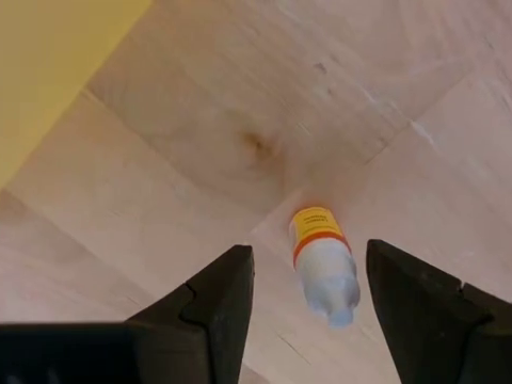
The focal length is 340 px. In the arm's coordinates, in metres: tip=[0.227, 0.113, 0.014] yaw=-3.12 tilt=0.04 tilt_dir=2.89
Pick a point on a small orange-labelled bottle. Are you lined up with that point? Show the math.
Small orange-labelled bottle: at (321, 261)
Spot straight below the gripper: (311, 252)
Error right in the picture ≈ 0.001 m
Error up in the picture ≈ 0.003 m
Picture right, in the arm's axes = (cos(yaw), sin(yaw)) = (cos(-3.12), sin(-3.12)) = (-1.000, -0.022)
Picture up, in the arm's axes = (-sin(yaw), cos(yaw)) = (0.022, -1.000)
Move = error right · picture right + error up · picture up = 0.001 · (-1.000, -0.022) + 0.003 · (0.022, -1.000) = (-0.001, -0.003) m
Target = tip + move = (0.227, 0.113) + (-0.001, -0.003) = (0.226, 0.110) m
Length of the move = √((-0.001)² + (-0.003)²) = 0.003 m
Lined up (within 0.02 m)? 0.003 < 0.02, so yes
